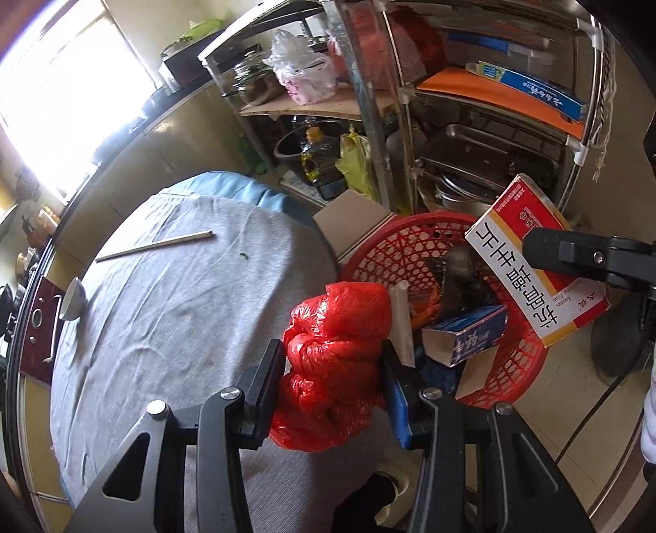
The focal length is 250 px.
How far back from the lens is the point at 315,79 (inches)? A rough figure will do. 17 inches.
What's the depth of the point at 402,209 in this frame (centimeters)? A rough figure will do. 61 centimeters.
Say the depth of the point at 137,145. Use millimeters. 951 millimeters.
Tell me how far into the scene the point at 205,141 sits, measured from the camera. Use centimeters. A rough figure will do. 120 centimeters.
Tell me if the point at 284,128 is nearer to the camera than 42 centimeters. No.
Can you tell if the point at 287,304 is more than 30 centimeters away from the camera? No.
